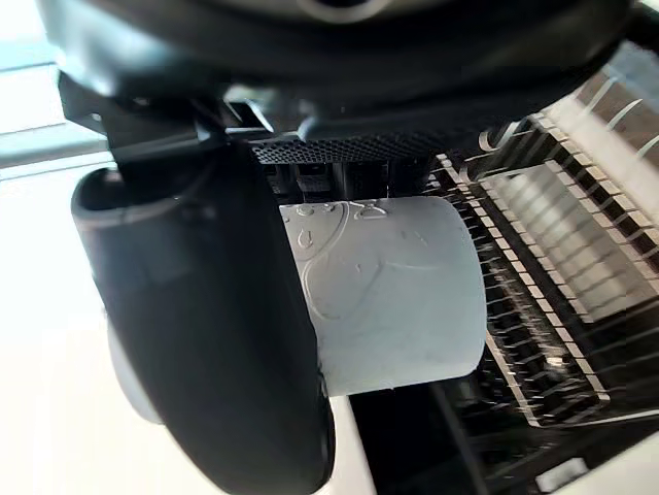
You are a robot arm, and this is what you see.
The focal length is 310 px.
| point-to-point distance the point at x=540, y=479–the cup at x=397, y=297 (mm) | 407 |
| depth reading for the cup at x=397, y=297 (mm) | 93 |
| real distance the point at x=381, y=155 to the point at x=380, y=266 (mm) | 33 |
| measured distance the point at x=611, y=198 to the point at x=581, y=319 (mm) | 266 |
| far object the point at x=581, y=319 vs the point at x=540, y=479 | point at x=581, y=319 |
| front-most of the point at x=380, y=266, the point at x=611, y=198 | point at x=380, y=266 |
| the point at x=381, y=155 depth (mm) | 81 |
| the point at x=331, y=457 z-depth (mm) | 90 |
